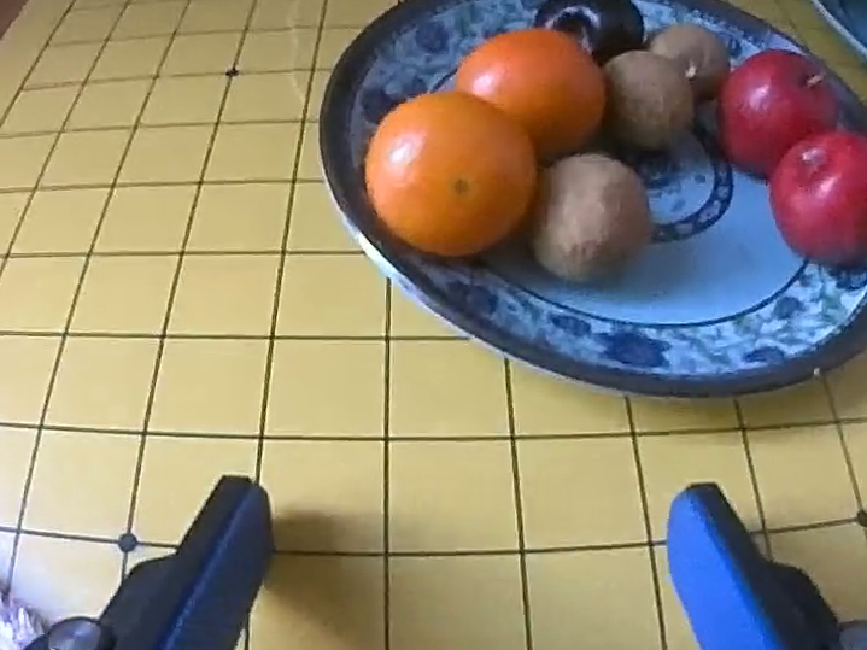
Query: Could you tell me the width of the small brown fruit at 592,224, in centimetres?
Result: ~2.4cm
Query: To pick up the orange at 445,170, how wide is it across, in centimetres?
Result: ~3.3cm
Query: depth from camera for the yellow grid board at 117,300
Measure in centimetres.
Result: ~15.0cm
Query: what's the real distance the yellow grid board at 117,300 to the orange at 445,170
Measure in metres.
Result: ~0.078m
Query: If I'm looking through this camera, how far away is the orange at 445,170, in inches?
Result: ~5.3in
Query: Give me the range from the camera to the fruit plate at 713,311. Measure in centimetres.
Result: ~15.3cm
